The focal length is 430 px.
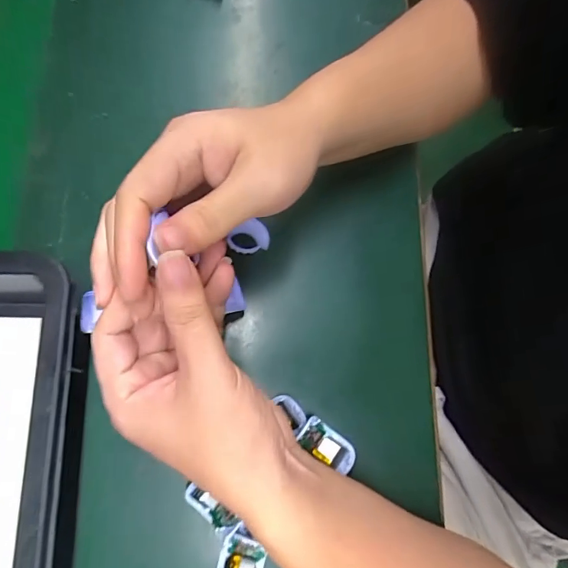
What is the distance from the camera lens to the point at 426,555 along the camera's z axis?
0.256 meters

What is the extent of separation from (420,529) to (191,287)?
0.677 feet

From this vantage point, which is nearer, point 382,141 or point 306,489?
point 306,489

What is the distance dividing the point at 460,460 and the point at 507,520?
0.222 ft

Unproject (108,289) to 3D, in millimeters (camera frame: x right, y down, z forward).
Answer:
(-96, 3, 221)

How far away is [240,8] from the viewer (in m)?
0.412

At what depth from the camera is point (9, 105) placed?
96.5 centimetres

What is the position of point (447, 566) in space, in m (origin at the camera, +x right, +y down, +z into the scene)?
(0.092, 0.164, 0.258)

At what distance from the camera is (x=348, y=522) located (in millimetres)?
233

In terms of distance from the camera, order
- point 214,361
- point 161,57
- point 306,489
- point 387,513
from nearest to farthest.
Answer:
point 214,361
point 306,489
point 387,513
point 161,57

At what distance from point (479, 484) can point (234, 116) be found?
430mm

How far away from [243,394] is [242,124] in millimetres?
139

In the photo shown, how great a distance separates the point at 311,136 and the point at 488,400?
1.115ft

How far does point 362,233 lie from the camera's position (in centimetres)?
41.9

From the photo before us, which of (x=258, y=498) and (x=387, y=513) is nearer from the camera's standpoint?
(x=258, y=498)

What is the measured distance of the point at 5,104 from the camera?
957mm

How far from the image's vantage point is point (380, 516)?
258 mm

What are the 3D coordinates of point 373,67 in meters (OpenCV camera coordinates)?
(0.058, -0.147, 0.307)

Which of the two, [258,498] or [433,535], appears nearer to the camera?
[258,498]

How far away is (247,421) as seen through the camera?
0.666 ft

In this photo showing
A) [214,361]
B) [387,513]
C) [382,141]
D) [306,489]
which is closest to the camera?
[214,361]

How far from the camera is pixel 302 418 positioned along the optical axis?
309 mm

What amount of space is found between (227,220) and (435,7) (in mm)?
257
